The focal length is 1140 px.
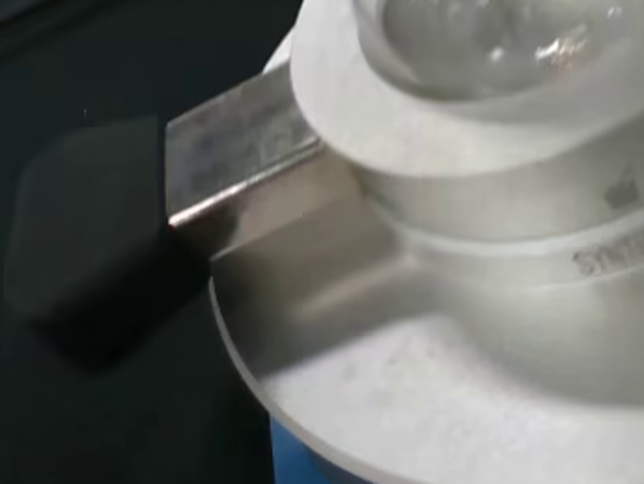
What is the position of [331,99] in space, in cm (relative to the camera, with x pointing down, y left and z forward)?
(-2.2, -0.1, 17.7)

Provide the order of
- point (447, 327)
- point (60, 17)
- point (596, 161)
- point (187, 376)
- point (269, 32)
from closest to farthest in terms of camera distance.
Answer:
1. point (596, 161)
2. point (447, 327)
3. point (187, 376)
4. point (269, 32)
5. point (60, 17)

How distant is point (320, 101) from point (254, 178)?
0.017 meters

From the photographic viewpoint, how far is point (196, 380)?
1.046 feet

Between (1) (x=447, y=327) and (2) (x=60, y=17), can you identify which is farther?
(2) (x=60, y=17)

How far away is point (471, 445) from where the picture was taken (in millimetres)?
163

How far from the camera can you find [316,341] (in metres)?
0.188

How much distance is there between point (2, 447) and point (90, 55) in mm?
170

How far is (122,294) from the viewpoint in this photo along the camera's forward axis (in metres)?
0.187

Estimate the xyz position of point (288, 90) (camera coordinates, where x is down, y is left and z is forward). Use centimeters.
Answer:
(-2.5, 0.6, 19.0)

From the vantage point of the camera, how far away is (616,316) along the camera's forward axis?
0.162m

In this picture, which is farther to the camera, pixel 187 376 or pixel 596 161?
pixel 187 376

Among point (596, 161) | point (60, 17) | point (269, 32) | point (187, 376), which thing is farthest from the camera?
point (60, 17)

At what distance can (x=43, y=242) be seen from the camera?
0.195 m

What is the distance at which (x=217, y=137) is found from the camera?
19.3cm

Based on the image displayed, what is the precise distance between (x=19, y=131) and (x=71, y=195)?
0.826ft

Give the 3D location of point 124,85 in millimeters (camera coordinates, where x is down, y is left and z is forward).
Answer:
(-59, 74, 422)

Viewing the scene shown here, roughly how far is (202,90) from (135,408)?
0.407 ft

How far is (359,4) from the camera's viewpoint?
17.3cm

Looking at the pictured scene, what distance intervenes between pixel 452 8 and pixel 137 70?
11.03 inches

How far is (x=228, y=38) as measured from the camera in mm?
407

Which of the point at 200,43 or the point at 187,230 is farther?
the point at 200,43

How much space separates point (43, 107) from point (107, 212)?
261 millimetres
